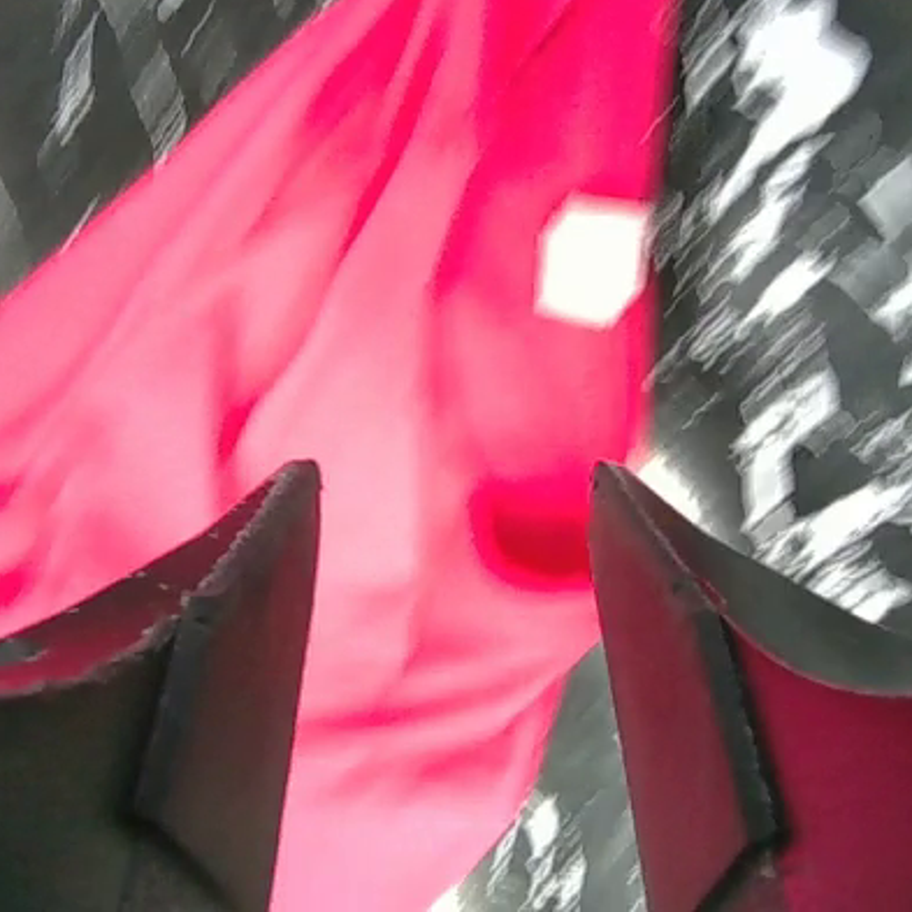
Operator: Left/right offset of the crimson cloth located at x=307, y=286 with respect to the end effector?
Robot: Looks like 4.4 centimeters left.
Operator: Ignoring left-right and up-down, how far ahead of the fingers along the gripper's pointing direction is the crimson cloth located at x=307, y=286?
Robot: 11.7 centimeters or so.
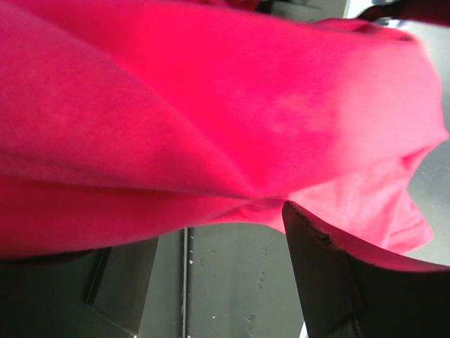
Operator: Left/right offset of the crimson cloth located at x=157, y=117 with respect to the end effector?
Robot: Looks like 1.9 centimeters left.
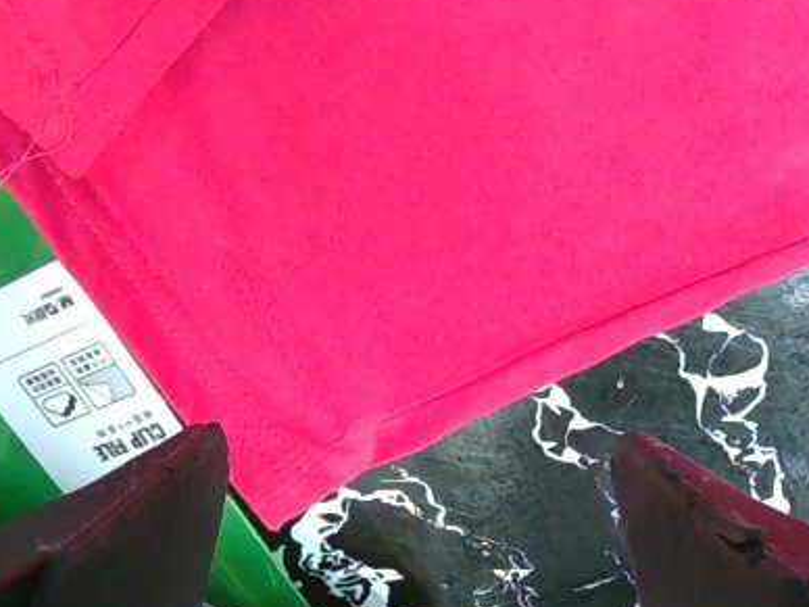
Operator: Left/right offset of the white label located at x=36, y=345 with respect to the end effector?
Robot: Looks like 11.3 centimeters left.
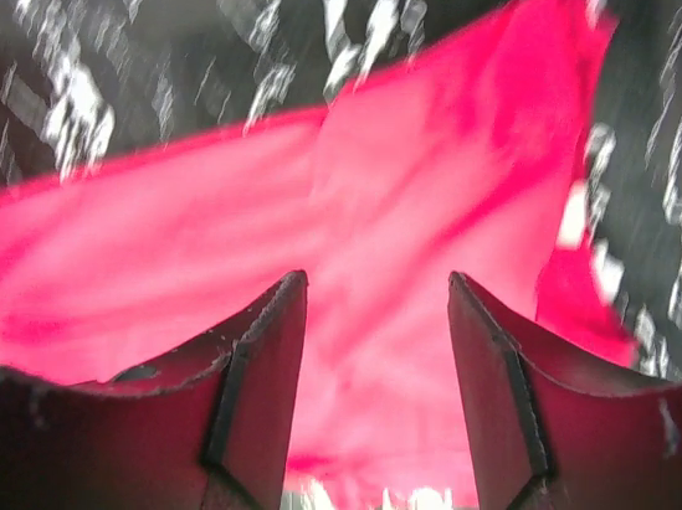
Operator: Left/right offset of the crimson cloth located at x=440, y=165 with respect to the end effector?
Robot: Looks like 3.8 centimeters right.
